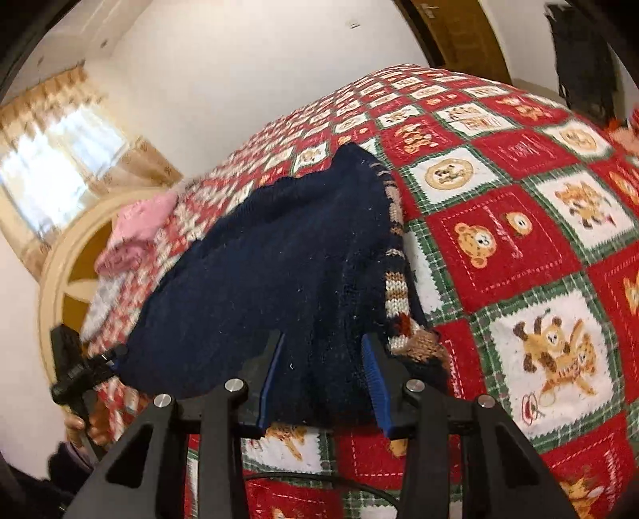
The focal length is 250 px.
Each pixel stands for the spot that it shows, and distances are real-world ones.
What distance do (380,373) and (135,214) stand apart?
154.8cm

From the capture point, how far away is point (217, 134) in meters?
1.788

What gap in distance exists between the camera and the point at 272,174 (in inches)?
19.12

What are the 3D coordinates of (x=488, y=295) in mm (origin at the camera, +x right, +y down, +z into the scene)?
(100, 12, 124)

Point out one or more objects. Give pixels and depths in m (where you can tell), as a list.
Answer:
- sweater [280, 272]: 0.200 m
- rounded headboard [64, 280]

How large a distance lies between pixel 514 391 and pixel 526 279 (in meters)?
0.068

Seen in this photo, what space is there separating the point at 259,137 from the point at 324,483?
4.506 ft

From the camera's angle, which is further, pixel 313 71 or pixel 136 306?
pixel 313 71

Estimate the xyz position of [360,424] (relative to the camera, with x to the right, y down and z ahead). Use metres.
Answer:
(0.023, 0.088, 0.124)

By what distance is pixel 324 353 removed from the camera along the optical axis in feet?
0.443

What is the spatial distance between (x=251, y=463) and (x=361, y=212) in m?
0.217

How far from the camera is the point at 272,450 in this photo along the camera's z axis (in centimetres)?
14.1

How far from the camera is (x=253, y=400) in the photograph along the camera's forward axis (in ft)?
0.232

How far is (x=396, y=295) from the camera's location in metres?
0.130

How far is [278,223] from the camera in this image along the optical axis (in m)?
0.263

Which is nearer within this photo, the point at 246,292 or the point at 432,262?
the point at 432,262

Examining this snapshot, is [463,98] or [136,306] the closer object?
[463,98]

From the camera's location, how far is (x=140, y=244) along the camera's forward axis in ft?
3.295
